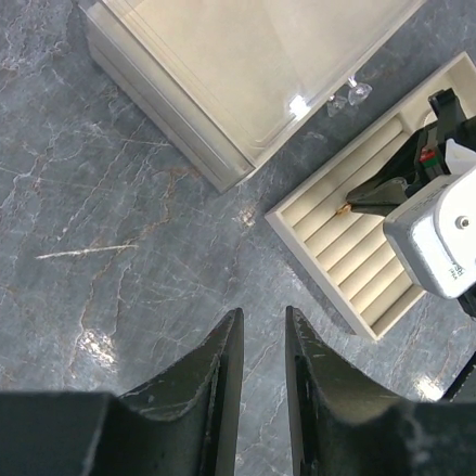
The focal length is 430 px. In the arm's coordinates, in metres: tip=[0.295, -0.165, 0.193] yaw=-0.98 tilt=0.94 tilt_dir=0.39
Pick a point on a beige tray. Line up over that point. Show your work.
Beige tray: pixel (344, 249)
Where the gripper would land: (203, 293)
Gap right in the picture ≈ 0.113 m
Gap up in the picture ≈ 0.034 m
Picture right, in the arm's axes = (cos(yaw), sin(yaw)) = (cos(-0.98), sin(-0.98)) = (0.557, -0.830)
Picture up, in the arm's axes = (-sin(yaw), cos(yaw)) = (0.830, 0.557)
Move = gap right · picture right + gap up · picture up = 0.113 · (0.557, -0.830) + 0.034 · (0.830, 0.557) = (0.091, -0.075) m
Target = tip + move = (0.295, -0.165) + (0.091, -0.075) = (0.386, -0.240) m
Distance to move = √(0.091² + (-0.075)²) = 0.118 m
Already lined up (within 0.02 m)? 0.118 ≥ 0.02, so no
